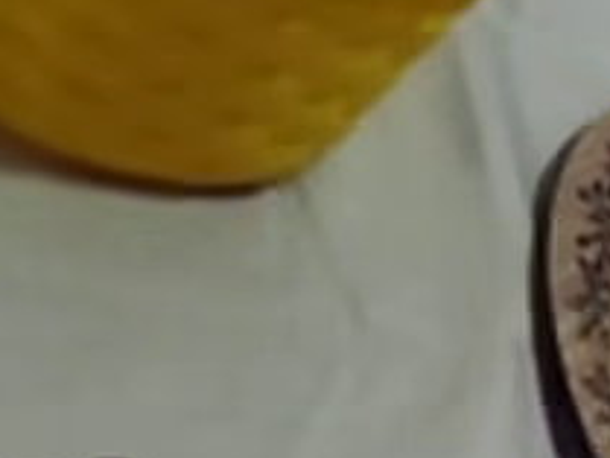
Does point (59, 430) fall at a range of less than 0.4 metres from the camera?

Yep.

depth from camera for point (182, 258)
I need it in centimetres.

Around 35 centimetres.

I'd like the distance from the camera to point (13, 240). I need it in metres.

Around 0.33 metres.

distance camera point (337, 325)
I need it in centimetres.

Around 36 centimetres.

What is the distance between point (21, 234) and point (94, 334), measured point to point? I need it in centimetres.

Around 4 centimetres.

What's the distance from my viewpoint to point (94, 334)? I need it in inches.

Around 13 inches.

